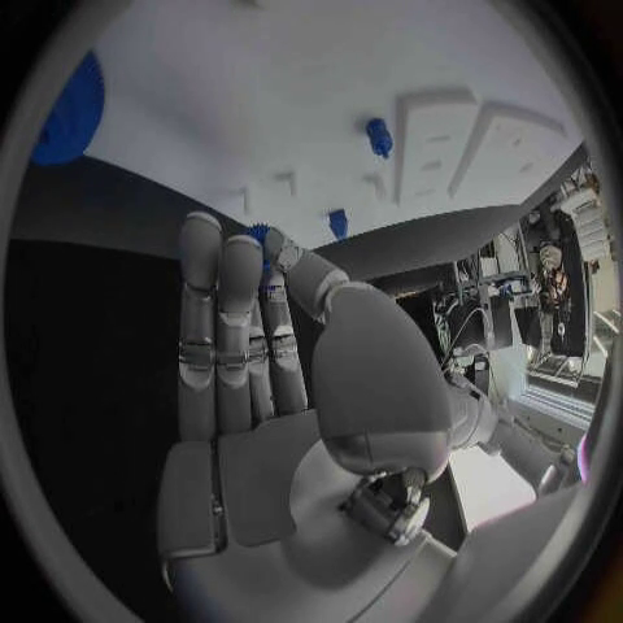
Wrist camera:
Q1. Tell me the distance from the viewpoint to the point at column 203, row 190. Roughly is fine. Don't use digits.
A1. One hundred thirteen millimetres

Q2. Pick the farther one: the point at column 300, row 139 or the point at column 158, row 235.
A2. The point at column 158, row 235

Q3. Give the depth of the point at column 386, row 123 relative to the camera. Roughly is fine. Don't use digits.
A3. Eighty-one millimetres

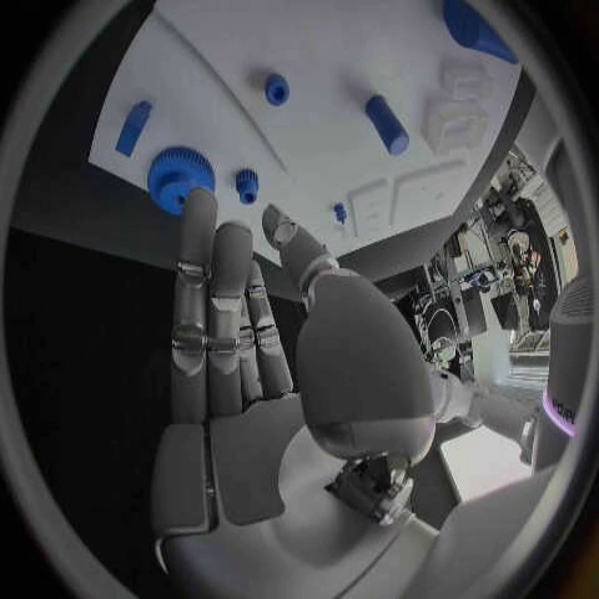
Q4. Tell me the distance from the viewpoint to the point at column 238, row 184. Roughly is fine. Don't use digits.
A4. One hundred twenty-nine millimetres

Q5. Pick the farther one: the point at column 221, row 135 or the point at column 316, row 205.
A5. The point at column 316, row 205

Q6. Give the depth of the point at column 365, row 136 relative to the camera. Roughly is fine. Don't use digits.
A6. One hundred ten millimetres

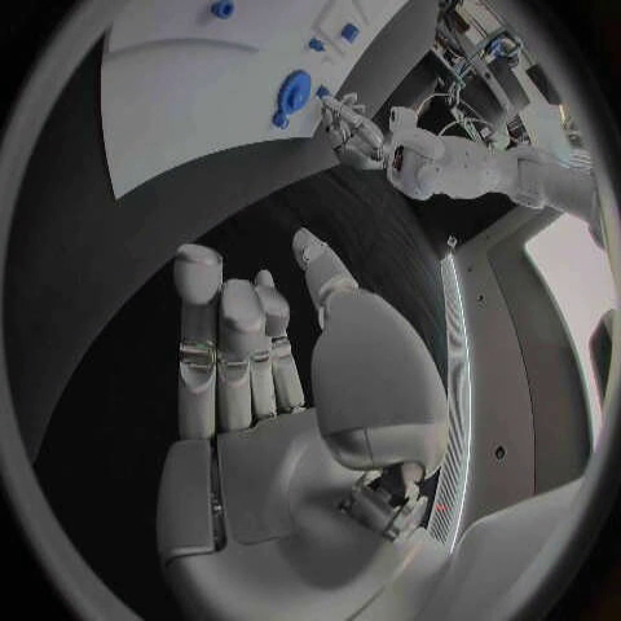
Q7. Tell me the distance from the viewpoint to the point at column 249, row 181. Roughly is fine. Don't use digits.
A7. Two hundred ninety-seven millimetres

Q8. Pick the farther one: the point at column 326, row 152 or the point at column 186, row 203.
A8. The point at column 326, row 152

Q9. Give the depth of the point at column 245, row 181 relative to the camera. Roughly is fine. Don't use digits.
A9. Two hundred eighty-six millimetres

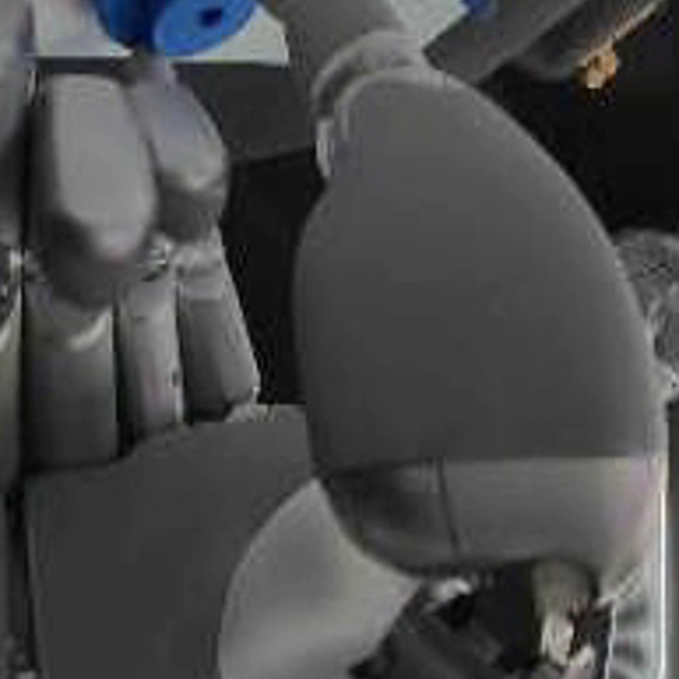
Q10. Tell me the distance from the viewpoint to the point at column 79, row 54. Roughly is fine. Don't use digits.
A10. One hundred twenty-nine millimetres

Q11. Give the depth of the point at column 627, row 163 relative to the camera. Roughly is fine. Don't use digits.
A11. Two thousand eight hundred four millimetres

